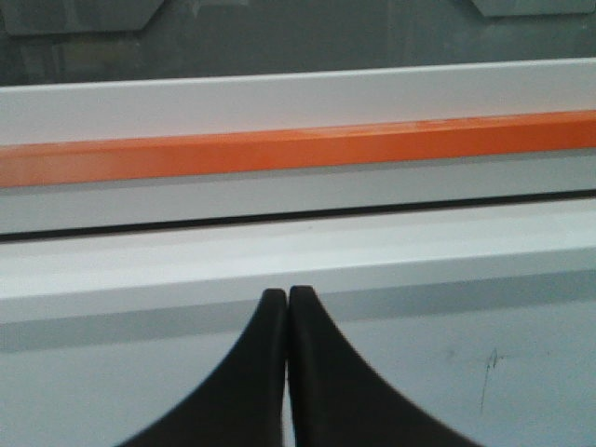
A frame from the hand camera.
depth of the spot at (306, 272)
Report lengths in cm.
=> 30.1 cm
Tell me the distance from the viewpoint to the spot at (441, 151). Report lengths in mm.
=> 321 mm
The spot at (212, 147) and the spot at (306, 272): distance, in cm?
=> 10.3 cm
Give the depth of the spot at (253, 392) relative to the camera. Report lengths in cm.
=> 7.2 cm
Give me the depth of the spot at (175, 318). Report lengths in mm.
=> 310 mm
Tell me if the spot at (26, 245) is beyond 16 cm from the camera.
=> yes
